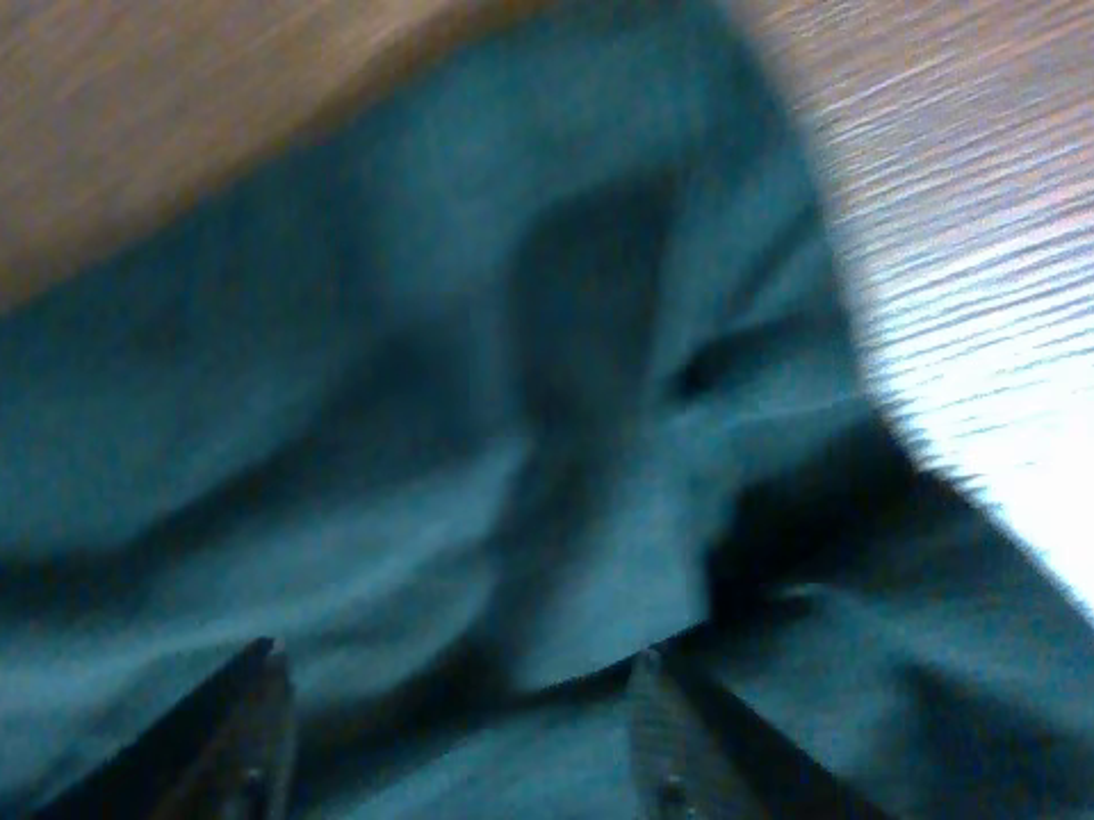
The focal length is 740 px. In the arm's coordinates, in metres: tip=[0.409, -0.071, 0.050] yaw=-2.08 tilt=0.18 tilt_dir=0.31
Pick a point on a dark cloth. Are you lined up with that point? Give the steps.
Dark cloth: pixel (438, 429)
Going straight down, the gripper lands at: (500, 492)
Gap right in the picture ~ -0.013 m
Gap up in the picture ~ 0.013 m
Picture right, in the arm's axes = (cos(yaw), sin(yaw)) = (cos(-2.08), sin(-2.08)) = (-0.487, -0.873)
Picture up, in the arm's axes = (-sin(yaw), cos(yaw)) = (0.873, -0.487)
Move = gap right * picture right + gap up * picture up = -0.013 * (-0.487, -0.873) + 0.013 * (0.873, -0.487) = (0.018, 0.005) m
New position = tip + move = (0.409, -0.071) + (0.018, 0.005) = (0.427, -0.066) m
Distance to move = sqrt(0.018**2 + 0.005**2) = 0.019 m
Lined up (within 0.02 m)? 0.019 < 0.02, so yes
